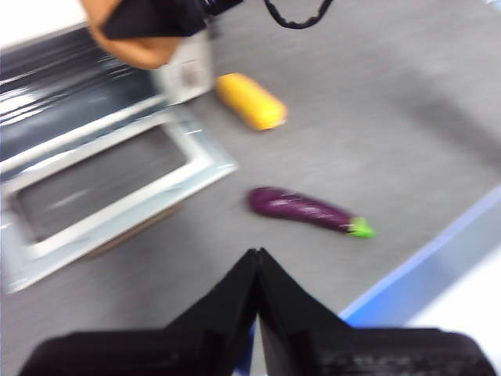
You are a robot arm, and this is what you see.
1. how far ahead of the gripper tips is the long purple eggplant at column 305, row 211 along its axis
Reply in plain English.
Only counting the approach direction, the long purple eggplant at column 305, row 211 is forward of the fingertip plane by 32.3 centimetres.
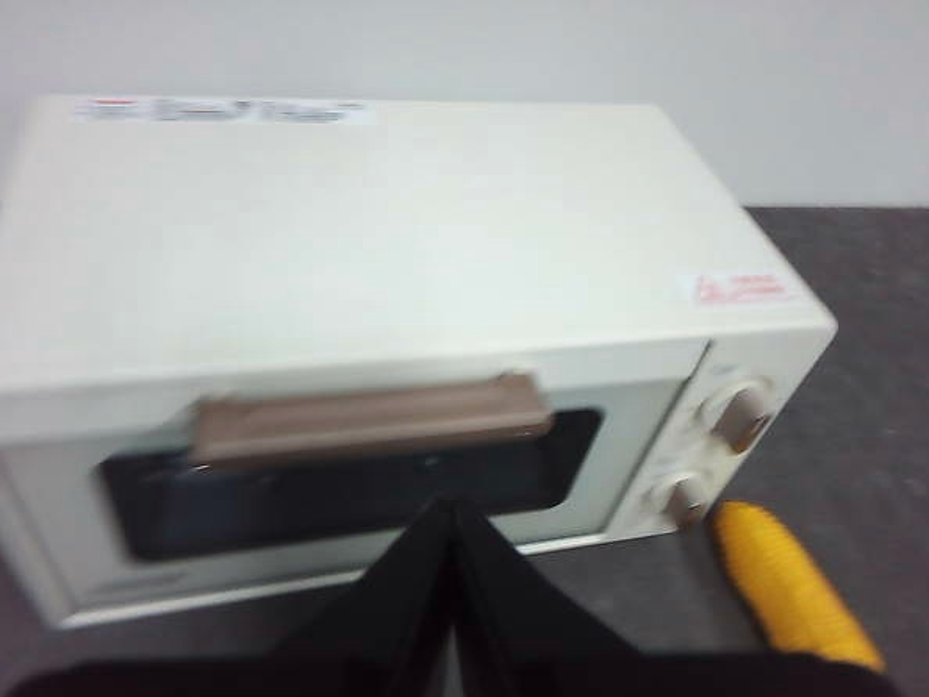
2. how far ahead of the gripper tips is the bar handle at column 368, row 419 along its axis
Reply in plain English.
Only counting the approach direction, the bar handle at column 368, row 419 is forward of the fingertip plane by 13.7 centimetres.
